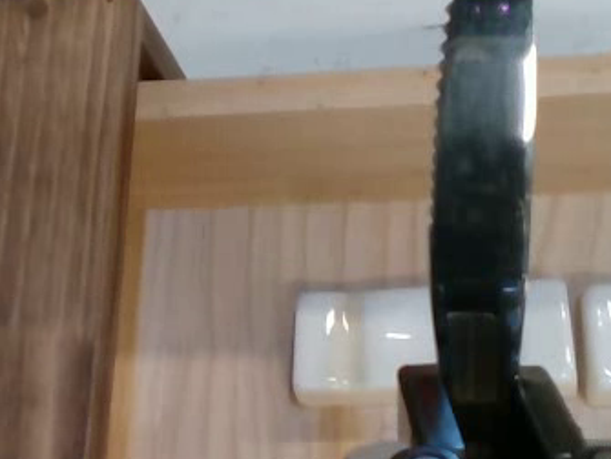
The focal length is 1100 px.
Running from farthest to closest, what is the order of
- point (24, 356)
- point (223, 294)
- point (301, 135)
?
1. point (223, 294)
2. point (301, 135)
3. point (24, 356)

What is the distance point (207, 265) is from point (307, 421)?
79 millimetres

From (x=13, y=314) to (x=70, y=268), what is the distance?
0.075 feet

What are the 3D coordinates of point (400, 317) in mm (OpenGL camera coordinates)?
(36, -34, -418)

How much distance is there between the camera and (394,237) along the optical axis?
1.473 ft

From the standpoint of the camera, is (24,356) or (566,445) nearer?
(566,445)

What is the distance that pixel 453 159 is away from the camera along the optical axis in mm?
156

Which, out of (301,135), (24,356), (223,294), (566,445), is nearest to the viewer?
(566,445)

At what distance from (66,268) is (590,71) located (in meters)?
0.181

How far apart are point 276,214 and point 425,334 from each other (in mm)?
88

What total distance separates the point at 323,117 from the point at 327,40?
0.151 meters

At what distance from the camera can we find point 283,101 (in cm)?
37.8

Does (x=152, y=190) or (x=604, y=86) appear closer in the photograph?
(x=604, y=86)

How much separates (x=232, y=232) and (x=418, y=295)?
0.088m

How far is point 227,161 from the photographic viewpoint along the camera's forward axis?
0.418m

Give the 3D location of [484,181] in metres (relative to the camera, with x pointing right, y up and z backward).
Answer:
(0.025, 0.007, -0.156)

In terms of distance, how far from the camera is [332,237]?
1.489ft

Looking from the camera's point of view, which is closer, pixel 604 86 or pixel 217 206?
pixel 604 86

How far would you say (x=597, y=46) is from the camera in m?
0.498

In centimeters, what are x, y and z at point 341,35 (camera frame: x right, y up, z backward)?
(1.7, 9.2, -52.3)

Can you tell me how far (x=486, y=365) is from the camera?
170 millimetres

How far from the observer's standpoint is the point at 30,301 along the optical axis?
0.348 m

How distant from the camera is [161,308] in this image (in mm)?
457
